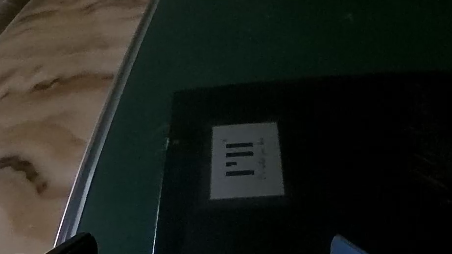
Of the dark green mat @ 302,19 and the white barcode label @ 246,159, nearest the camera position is the white barcode label.
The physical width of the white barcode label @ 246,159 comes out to 48 millimetres.
